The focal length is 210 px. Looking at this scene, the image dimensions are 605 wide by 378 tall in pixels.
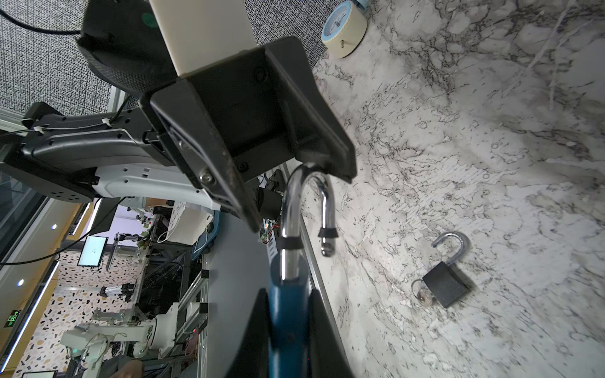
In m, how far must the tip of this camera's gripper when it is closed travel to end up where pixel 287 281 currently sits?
0.029

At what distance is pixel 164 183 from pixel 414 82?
42.6 cm

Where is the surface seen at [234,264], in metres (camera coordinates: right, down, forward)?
(-0.176, 0.230, 0.626)

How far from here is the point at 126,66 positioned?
0.157 metres

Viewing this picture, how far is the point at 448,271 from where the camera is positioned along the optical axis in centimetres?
21.2

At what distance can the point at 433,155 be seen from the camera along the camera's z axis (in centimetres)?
26.3

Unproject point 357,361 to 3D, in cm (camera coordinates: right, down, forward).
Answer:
(8.2, 21.7, 27.1)

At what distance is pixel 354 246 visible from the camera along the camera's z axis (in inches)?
12.55

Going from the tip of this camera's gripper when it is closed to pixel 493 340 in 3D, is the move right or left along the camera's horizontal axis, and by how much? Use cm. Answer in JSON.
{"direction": "right", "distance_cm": 17.5}

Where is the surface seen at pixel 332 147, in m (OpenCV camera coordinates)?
(0.015, -0.013, 0.083)

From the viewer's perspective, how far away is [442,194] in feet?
0.802

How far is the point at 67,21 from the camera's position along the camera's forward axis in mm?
442

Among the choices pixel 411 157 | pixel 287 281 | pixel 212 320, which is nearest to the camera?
pixel 287 281

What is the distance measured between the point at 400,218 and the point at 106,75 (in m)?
0.328

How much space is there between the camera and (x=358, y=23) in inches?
16.25

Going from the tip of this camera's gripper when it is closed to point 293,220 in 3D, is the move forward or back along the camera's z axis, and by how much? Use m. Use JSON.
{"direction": "back", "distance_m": 0.018}

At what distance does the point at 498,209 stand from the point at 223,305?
2.139 ft

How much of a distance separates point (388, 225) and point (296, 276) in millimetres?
249

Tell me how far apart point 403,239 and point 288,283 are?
242 millimetres

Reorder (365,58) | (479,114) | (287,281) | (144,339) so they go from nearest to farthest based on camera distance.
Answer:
(287,281) → (479,114) → (365,58) → (144,339)

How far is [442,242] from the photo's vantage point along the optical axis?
23.2cm

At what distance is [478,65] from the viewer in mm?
249

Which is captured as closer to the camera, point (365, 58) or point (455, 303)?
point (455, 303)

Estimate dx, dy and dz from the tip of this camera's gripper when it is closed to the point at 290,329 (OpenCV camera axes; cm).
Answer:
(0.0, -0.5, -2.5)

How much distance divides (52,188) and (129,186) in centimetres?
8.6

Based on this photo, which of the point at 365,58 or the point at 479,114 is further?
the point at 365,58

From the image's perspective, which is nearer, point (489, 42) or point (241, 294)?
point (489, 42)
